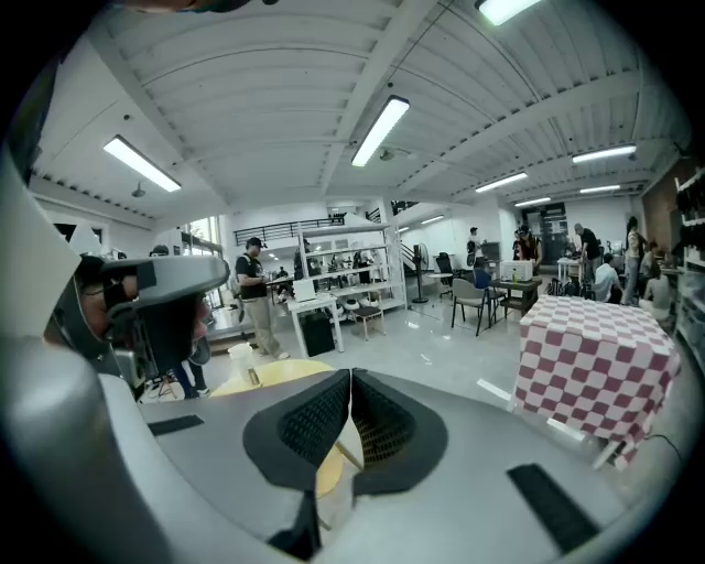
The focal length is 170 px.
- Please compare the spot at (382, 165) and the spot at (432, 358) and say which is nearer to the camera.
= spot at (432, 358)
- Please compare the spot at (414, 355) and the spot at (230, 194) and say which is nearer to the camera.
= spot at (414, 355)
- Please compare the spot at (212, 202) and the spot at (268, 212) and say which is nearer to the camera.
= spot at (212, 202)
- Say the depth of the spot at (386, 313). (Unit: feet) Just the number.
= 11.6
